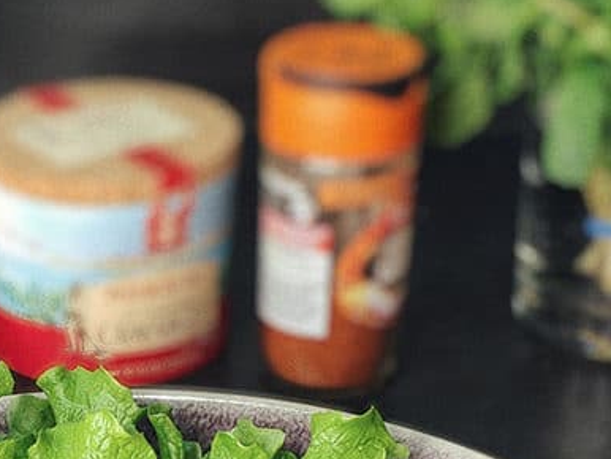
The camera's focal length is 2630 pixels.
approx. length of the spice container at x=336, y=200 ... 100mm
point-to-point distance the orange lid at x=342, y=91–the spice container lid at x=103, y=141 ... 73mm
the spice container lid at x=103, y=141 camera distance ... 732mm
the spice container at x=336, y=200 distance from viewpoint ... 710mm
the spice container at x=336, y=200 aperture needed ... 41mm
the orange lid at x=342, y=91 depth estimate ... 694mm
